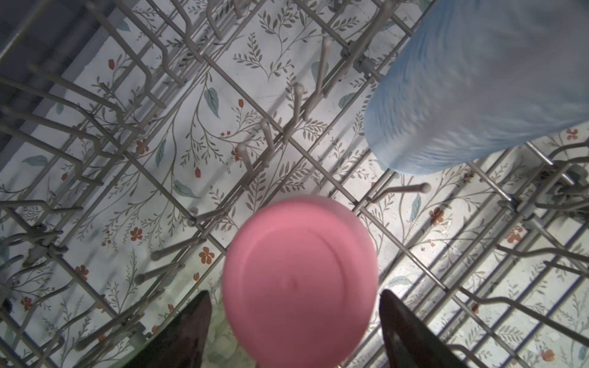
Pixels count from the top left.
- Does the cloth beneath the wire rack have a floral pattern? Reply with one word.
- Yes
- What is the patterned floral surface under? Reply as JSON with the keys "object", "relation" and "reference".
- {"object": "floral surface", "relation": "under", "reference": "wire rack"}
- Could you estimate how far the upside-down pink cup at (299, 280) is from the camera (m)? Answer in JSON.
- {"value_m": 0.075}
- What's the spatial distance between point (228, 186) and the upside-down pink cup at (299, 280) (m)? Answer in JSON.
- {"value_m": 0.166}
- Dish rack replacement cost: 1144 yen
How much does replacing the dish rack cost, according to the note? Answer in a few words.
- 1144 yen
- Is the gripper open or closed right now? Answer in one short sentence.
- The gripper is open, with its two fingers apart.
